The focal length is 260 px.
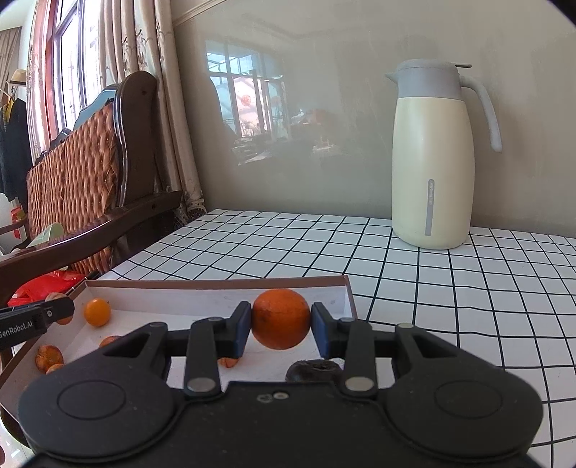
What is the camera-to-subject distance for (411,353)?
0.223ft

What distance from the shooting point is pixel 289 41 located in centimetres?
43.2

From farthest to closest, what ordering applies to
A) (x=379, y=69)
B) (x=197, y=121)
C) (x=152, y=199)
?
(x=197, y=121), (x=152, y=199), (x=379, y=69)

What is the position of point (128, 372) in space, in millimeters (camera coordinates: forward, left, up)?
(55, 39, -33)

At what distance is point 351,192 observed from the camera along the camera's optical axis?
1.696 feet

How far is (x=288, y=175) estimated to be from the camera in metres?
0.566

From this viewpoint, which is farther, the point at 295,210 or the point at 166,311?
the point at 295,210

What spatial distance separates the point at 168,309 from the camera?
280 mm

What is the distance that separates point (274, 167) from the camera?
57.5 cm

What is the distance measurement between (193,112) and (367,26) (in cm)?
46.7

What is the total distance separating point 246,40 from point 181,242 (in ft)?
1.515

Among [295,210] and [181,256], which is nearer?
[181,256]

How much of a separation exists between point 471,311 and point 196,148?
68.4cm

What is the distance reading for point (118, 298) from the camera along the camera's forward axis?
0.939 ft

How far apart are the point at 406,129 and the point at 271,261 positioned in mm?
267

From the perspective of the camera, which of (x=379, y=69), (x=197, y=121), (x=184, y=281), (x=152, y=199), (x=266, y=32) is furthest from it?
(x=197, y=121)

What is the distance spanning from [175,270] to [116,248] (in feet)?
0.967

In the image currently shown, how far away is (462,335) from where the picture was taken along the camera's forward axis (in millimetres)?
201

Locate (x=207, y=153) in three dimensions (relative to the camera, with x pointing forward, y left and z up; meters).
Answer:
(0.642, 0.190, 0.233)

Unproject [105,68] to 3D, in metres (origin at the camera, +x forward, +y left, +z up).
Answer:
(0.576, 0.561, 0.558)

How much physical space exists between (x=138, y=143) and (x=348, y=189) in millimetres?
498

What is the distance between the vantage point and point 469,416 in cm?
3.8

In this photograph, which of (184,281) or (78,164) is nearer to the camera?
(184,281)
